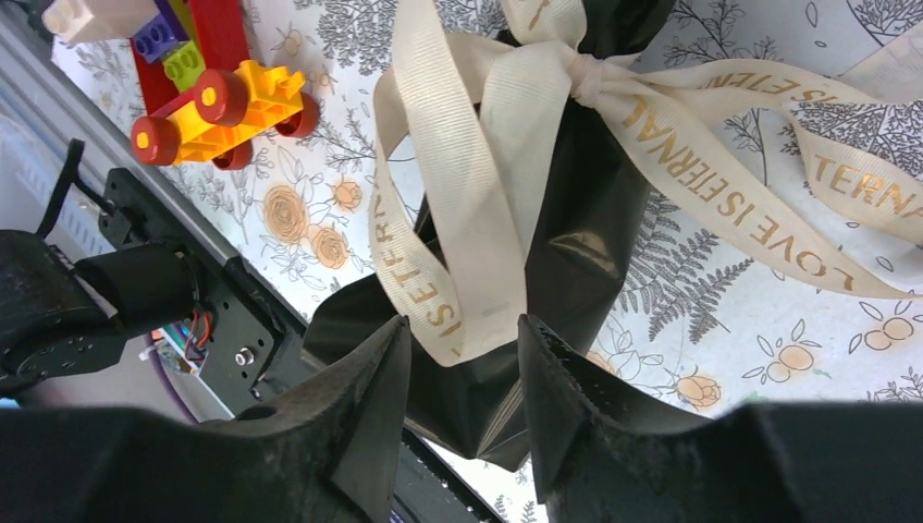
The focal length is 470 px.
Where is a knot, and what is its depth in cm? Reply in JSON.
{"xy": [585, 70], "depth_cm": 13.8}
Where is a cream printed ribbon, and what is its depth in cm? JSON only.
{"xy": [456, 70], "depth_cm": 13.3}
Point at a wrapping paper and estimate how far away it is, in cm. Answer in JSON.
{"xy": [722, 335], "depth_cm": 21.6}
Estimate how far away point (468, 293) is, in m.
0.169
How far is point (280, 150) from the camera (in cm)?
30.1
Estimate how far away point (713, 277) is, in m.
0.211
